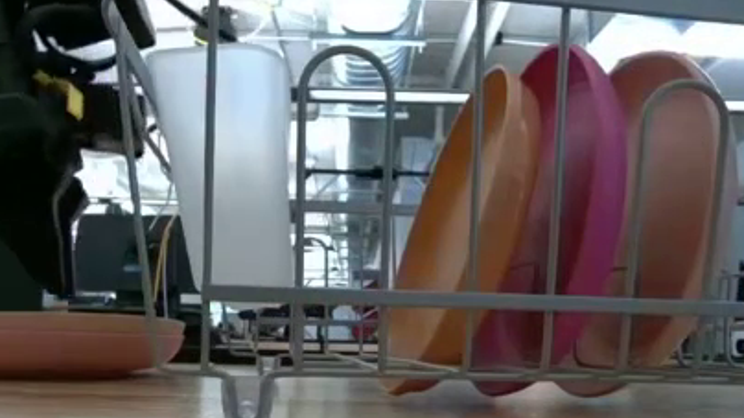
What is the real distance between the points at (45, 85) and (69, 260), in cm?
11.3
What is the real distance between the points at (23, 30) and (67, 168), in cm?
10.4
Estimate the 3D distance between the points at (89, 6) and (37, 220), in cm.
14.0
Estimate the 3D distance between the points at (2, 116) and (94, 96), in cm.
8.9
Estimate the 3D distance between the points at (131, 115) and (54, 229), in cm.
9.0
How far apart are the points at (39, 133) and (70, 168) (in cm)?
2.8
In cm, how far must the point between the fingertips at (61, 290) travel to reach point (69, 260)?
3.0
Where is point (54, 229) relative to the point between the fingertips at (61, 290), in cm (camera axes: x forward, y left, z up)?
-2.6, -0.8, 3.7
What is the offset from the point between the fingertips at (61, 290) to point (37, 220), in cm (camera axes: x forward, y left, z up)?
-2.8, 0.1, 4.2
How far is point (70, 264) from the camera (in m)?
0.407
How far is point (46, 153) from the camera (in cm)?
34.4
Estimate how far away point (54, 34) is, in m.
0.399
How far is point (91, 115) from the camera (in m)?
0.382
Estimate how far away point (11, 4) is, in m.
0.382
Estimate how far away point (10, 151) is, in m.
0.337
